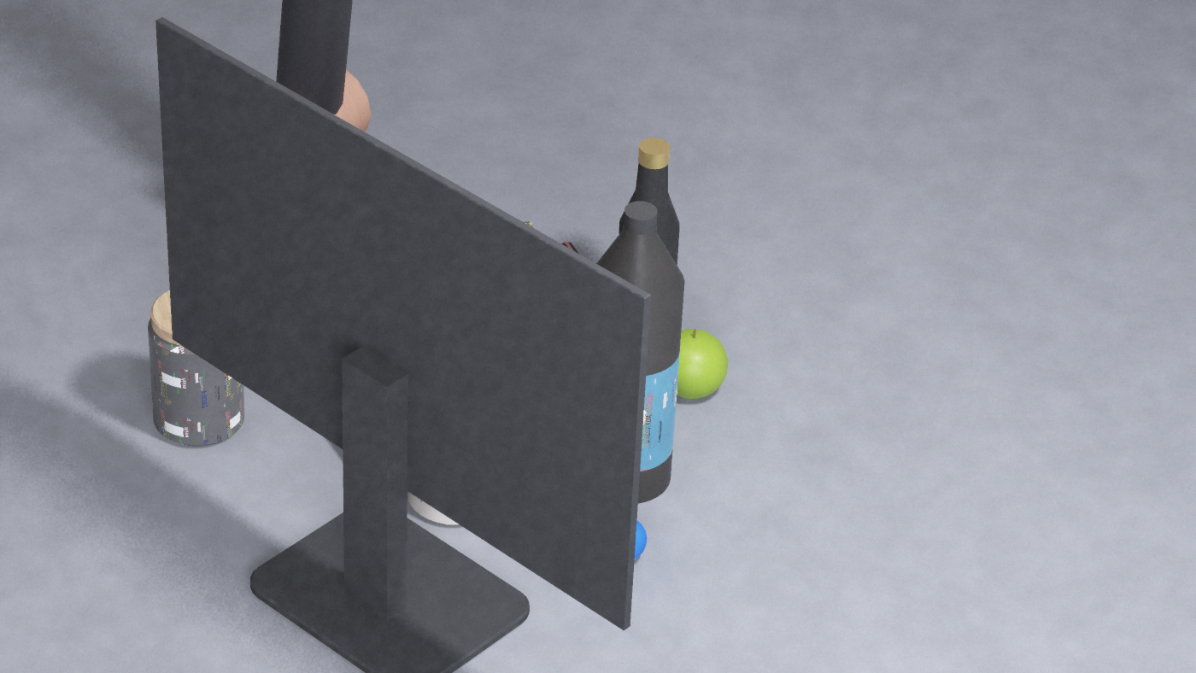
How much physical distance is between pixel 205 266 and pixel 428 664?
41.1cm

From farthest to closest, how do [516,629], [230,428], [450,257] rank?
[230,428]
[516,629]
[450,257]

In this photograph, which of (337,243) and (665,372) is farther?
(665,372)

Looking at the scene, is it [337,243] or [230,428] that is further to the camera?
[230,428]

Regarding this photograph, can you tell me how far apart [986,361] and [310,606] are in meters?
0.771

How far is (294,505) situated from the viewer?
2982mm

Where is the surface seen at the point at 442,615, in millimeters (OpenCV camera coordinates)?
(-141, 252, 2854)

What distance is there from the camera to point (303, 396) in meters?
2.826

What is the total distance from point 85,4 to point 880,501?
3.977 ft

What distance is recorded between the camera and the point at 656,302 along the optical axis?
9.393 feet

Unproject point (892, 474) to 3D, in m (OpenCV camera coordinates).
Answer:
(0.285, 0.133, 3.053)

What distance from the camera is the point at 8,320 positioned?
3189 mm

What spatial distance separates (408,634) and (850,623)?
0.403 m

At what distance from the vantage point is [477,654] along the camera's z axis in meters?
2.826

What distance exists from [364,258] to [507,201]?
0.734 m

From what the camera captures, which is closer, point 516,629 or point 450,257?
point 450,257

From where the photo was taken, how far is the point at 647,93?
3.569 metres

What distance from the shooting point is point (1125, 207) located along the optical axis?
3.429 m

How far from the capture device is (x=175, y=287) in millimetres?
2892

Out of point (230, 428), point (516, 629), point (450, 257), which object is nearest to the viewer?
point (450, 257)

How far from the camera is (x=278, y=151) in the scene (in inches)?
105.67

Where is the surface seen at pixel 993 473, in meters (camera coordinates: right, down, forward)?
(0.383, 0.133, 3.061)

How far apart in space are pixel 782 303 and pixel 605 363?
78.5cm
